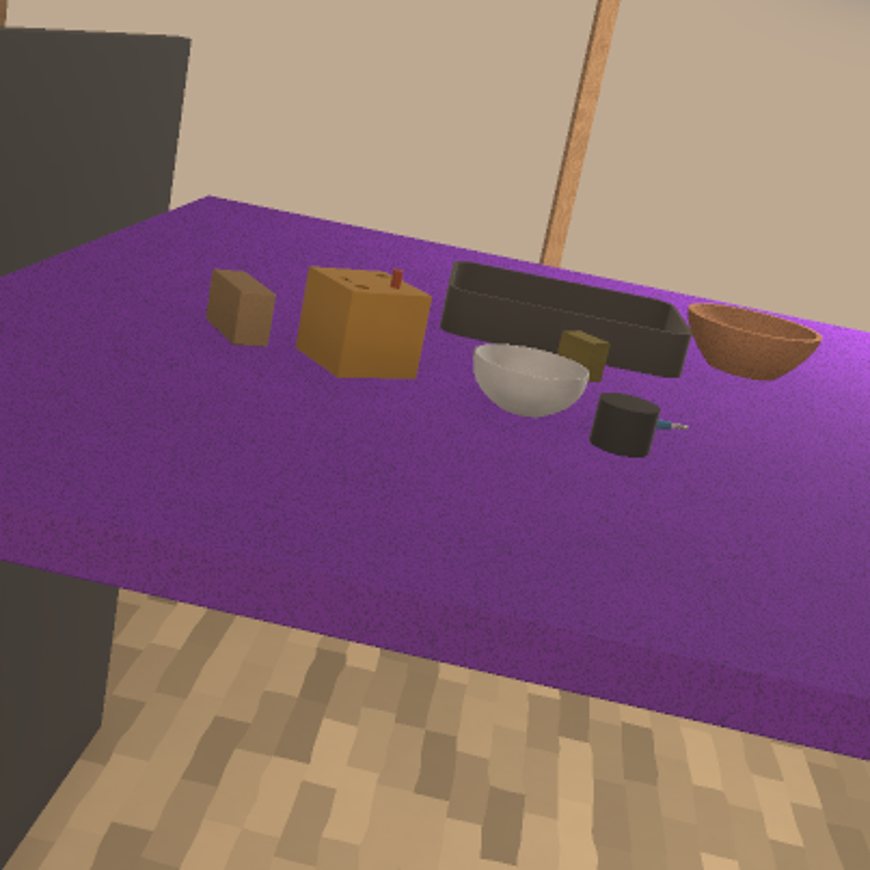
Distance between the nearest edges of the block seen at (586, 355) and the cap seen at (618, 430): 0.138 metres
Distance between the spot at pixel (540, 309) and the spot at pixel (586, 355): 0.082 metres
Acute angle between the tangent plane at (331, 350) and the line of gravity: 1 deg
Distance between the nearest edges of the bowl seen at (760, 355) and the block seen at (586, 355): 0.149 metres
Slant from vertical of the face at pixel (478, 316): 0 deg
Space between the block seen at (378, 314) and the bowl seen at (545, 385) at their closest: 0.041 metres
